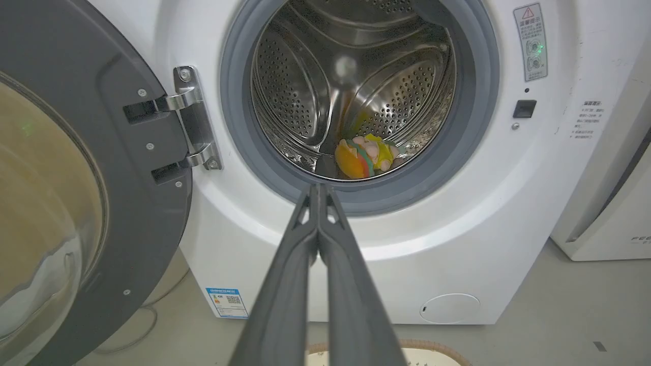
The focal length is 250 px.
Can you tell how far the point at (95, 147) is from the camera in metres? Tell me briefly.

0.241 metres.

From this vantage point, how far off is the point at (136, 92) in metres? Tell me briefly.

Close to 0.250 metres.

distance from camera to the point at (115, 175) in metres? Tell me briefly.

Depth: 0.260 metres.

Which has the lower depth value, the point at (193, 211) or the point at (43, 101)? Tell me briefly.

The point at (43, 101), I think.

What's the range from the camera to the point at (363, 203) in metres? Answer in a sentence.

It's about 0.387 metres away.

Range to the point at (287, 185) in metres? Answer in a sentence.

I'd say 0.381 metres.

How long would a straight line from the point at (115, 175) to the point at (43, 101) be in metres? Tell me briefly.

~0.088 metres

